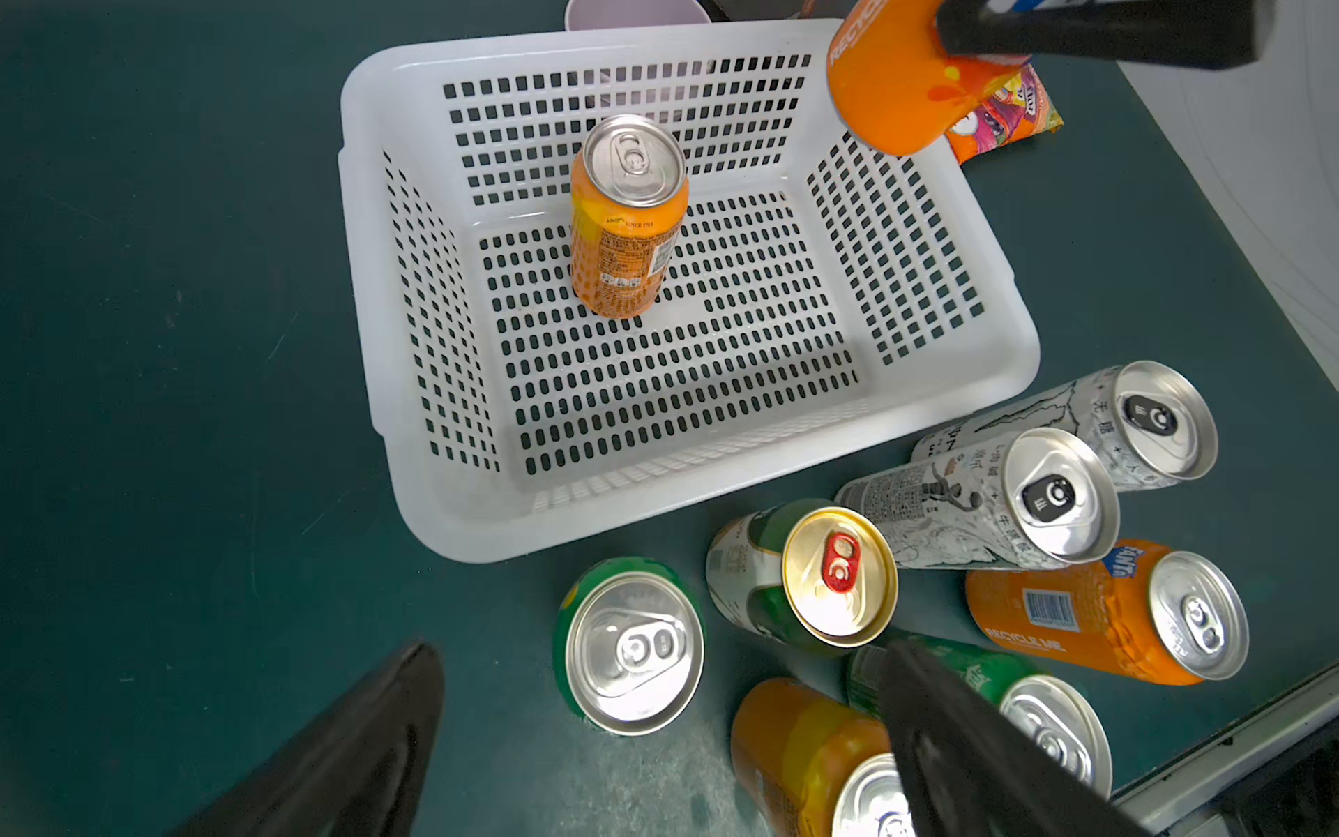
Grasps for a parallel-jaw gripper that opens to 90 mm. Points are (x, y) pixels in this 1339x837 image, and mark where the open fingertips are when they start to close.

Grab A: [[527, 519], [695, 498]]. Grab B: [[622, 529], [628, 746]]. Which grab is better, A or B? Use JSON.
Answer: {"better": "B", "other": "misses"}

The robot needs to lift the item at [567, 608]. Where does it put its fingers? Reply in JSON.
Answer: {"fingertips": [[539, 702], [697, 570]]}

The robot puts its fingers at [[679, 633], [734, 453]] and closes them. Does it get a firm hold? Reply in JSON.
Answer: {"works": false, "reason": "misses"}

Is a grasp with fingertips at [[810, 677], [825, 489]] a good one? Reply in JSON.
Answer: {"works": true}

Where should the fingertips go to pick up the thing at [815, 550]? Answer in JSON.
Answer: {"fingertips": [[763, 670], [826, 488]]}

